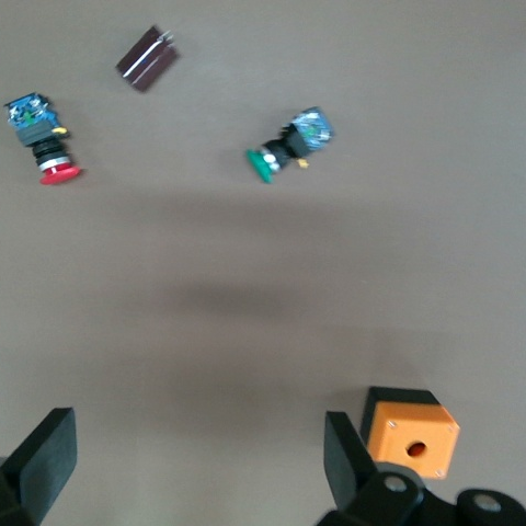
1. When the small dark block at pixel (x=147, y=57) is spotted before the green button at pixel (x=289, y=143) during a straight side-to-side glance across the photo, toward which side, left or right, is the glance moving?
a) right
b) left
a
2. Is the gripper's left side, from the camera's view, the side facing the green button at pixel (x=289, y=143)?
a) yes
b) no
b
